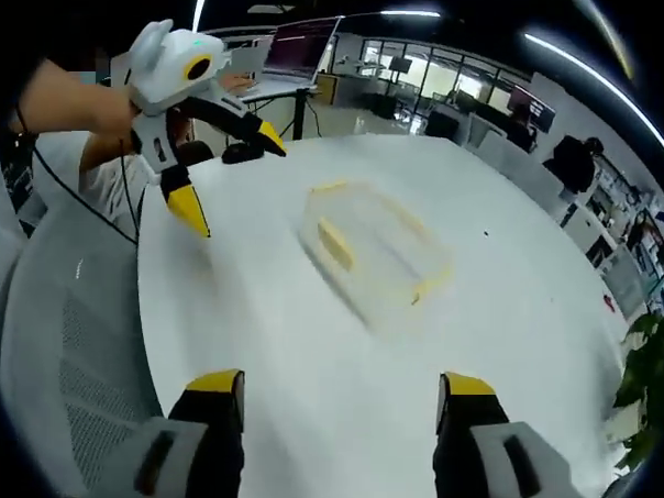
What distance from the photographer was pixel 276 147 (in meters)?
0.238

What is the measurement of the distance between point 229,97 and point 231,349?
265mm

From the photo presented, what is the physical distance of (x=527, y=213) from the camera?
0.547m

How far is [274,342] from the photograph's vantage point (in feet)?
0.705

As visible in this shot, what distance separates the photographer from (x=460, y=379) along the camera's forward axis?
85mm

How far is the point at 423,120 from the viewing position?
401.6 centimetres

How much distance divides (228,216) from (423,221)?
0.333 meters

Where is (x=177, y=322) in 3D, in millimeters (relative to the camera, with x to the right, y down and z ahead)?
(-175, 80, 209)

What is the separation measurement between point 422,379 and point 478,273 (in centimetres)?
21.1

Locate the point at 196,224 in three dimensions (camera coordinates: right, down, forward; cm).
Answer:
(-11.0, -2.1, 16.4)

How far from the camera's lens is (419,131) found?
12.081 feet

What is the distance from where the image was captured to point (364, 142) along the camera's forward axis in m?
0.636

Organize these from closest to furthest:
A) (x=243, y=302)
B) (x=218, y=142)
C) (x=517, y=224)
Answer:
(x=243, y=302)
(x=517, y=224)
(x=218, y=142)

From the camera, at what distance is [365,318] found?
0.247 meters

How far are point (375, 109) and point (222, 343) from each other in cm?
511.6

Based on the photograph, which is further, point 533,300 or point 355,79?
point 355,79

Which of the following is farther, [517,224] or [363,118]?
[363,118]

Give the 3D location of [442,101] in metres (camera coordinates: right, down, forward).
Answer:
(2.150, -2.972, 3.532)

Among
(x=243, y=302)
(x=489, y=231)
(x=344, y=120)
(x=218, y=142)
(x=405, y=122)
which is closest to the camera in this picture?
(x=243, y=302)

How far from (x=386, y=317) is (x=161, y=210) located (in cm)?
41.3

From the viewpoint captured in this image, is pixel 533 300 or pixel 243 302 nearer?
pixel 243 302

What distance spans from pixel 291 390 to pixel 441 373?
0.159 metres

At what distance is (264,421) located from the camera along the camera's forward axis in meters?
0.158
